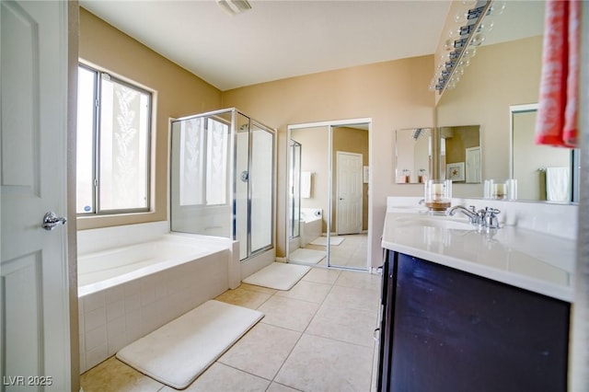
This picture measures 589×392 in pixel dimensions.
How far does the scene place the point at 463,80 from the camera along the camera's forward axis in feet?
5.70

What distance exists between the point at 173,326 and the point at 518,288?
2.03m

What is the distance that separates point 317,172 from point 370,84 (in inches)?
77.0

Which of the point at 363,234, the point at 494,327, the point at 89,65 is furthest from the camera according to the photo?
the point at 363,234

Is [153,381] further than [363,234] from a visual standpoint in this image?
No

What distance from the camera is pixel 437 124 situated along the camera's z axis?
249 cm

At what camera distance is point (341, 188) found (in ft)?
14.2

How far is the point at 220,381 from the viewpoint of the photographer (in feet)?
3.96

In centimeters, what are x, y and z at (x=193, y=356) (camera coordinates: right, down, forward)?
(-63, 101, 137)

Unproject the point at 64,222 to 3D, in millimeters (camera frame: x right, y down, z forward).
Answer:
(-966, 110, 913)

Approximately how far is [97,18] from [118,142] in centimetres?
116

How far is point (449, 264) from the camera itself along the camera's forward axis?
0.58 m

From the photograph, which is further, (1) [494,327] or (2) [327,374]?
(2) [327,374]

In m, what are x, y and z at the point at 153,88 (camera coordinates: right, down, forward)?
(-1.73, -1.31, 2.65)

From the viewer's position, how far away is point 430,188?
1950mm

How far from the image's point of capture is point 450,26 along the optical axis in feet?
6.32

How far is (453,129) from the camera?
77.4 inches

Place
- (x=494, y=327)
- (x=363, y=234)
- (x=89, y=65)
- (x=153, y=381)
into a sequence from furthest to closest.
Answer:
1. (x=363, y=234)
2. (x=89, y=65)
3. (x=153, y=381)
4. (x=494, y=327)

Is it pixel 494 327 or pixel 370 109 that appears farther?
pixel 370 109

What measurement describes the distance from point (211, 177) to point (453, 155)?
9.29 ft

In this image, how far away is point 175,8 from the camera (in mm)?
2006

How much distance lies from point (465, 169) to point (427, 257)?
1.53 metres

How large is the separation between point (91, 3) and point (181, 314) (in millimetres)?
2863
